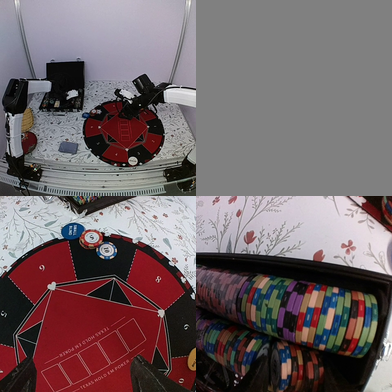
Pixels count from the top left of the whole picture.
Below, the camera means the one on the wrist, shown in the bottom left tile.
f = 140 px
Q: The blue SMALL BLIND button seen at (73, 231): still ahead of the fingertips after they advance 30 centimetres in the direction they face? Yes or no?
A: No.
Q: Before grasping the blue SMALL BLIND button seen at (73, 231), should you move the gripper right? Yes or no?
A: No.
